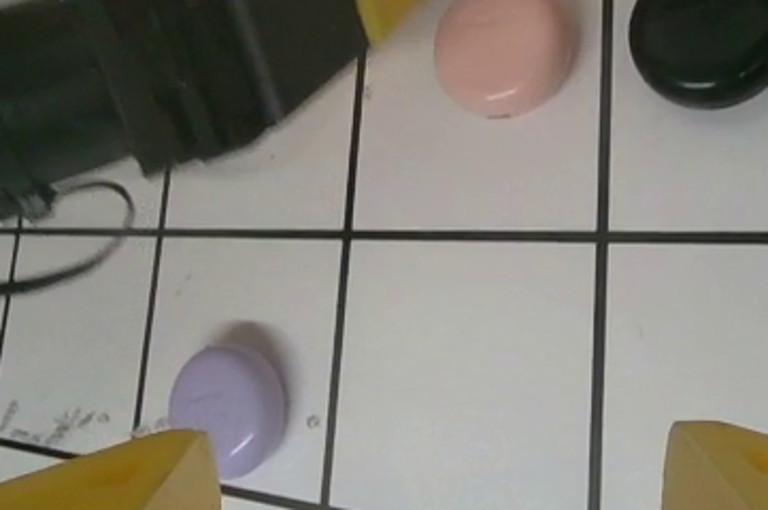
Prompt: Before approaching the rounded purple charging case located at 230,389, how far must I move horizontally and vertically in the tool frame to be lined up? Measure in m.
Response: Left 0.073 m, down 0.142 m

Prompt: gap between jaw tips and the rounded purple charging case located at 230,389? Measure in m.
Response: Approximately 0.234 m

